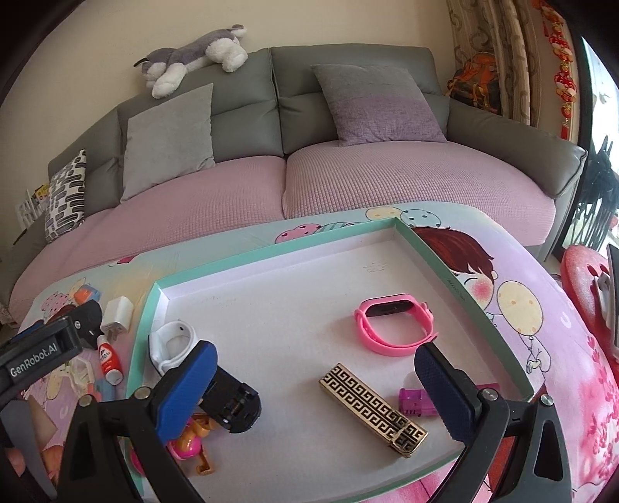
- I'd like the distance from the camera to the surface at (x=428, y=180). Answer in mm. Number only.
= 423
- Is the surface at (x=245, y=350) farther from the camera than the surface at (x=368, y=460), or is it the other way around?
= surface at (x=245, y=350)
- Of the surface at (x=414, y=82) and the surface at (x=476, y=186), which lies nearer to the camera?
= surface at (x=476, y=186)
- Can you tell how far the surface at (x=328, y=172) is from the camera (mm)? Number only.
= 484
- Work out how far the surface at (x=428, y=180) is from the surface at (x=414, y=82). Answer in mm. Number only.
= 641
